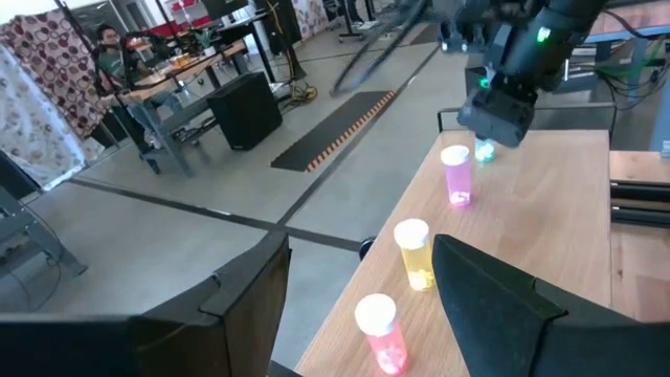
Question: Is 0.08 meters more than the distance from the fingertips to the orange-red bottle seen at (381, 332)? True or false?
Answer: false

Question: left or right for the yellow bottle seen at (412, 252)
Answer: right

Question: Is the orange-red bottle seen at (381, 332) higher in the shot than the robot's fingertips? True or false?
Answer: false

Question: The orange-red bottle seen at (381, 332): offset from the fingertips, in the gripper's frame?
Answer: 0.02 meters right; 0.10 meters down; 0.07 meters forward

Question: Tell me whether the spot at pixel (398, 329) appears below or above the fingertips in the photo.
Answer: below

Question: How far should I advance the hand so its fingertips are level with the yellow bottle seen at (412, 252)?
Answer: 0.13 meters

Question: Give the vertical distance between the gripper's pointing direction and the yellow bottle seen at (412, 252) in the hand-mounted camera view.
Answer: 0.08 meters down

